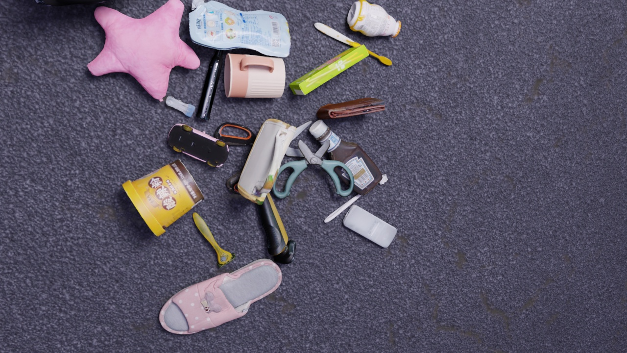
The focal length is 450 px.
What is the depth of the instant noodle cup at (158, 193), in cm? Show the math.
Edge pixels: (137, 211), (191, 175)
Actual size across the view ≈ 12.5 cm
Size in pixels = √((191 - 137)² + (211 - 175)²) = 65 px
Depth = focal length · actual size / size in pixels = 450 · 12.5 / 65 = 86.5 cm
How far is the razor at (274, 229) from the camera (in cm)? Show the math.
Edge pixels: (259, 205), (289, 263)
Actual size across the view ≈ 14.2 cm
Size in pixels = √((289 - 259)² + (263 - 205)²) = 65 px
Depth = focal length · actual size / size in pixels = 450 · 14.2 / 65 = 98.3 cm
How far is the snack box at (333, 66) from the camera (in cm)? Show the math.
Edge pixels: (292, 92), (365, 47)
Actual size across the view ≈ 17.5 cm
Size in pixels = √((365 - 292)² + (92 - 47)²) = 86 px
Depth = focal length · actual size / size in pixels = 450 · 17.5 / 86 = 91.6 cm
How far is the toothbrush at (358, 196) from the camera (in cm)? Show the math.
Edge pixels: (325, 222), (386, 176)
Actual size across the view ≈ 17.7 cm
Size in pixels = √((386 - 325)² + (222 - 176)²) = 76 px
Depth = focal length · actual size / size in pixels = 450 · 17.7 / 76 = 104.8 cm
